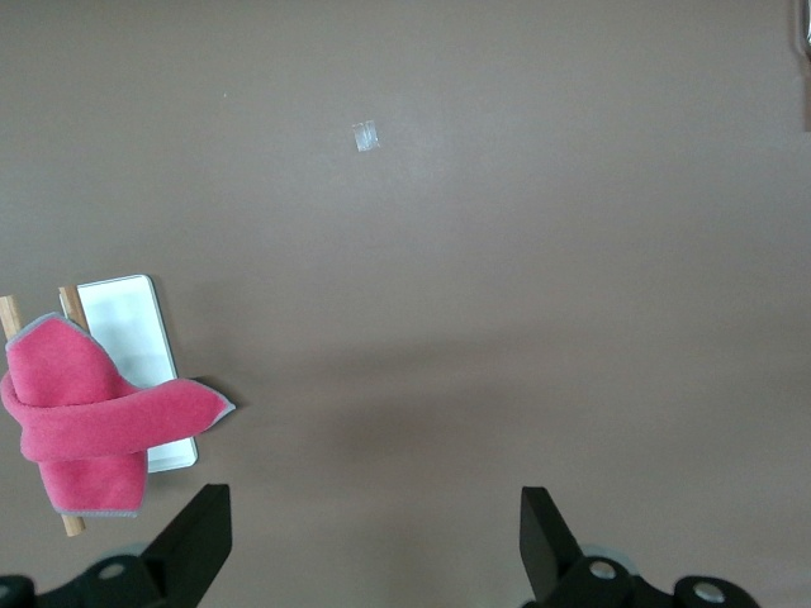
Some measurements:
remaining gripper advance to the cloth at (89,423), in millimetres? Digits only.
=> 292
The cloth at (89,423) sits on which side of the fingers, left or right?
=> left
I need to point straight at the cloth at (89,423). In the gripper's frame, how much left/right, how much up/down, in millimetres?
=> left: 294 / down: 72
